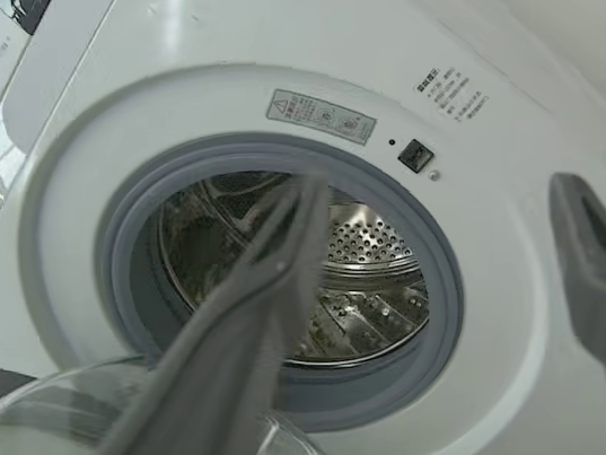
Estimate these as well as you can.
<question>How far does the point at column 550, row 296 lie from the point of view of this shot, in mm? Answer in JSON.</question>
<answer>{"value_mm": 457}</answer>
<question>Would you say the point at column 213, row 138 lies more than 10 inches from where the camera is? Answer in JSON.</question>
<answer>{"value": true}</answer>
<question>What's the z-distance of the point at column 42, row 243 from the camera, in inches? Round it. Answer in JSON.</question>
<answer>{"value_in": 23}</answer>
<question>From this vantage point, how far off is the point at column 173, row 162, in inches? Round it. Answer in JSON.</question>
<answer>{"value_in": 20}</answer>
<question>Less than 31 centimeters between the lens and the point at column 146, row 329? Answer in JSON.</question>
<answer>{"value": false}</answer>
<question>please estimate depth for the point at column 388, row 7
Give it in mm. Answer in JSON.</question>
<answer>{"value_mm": 366}</answer>
